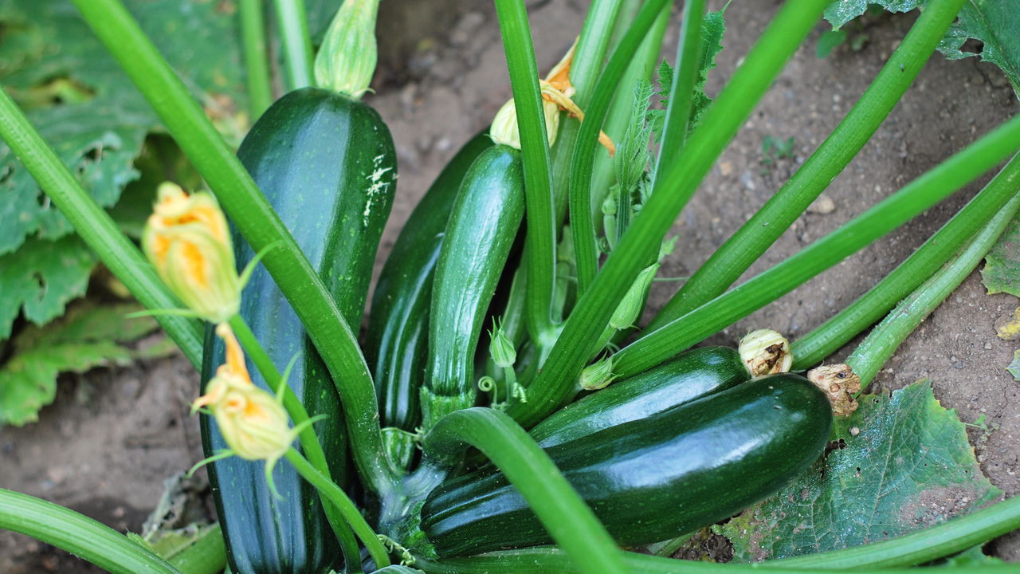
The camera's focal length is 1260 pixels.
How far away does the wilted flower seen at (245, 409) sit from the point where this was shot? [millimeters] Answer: 461 millimeters
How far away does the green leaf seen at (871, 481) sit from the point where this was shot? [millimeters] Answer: 662 millimeters
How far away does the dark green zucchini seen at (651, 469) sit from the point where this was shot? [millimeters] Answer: 597 millimeters
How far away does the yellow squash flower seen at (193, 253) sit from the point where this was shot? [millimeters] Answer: 449 millimeters
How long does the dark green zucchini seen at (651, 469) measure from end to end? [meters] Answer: 0.203 meters
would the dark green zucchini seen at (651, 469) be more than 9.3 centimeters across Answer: No
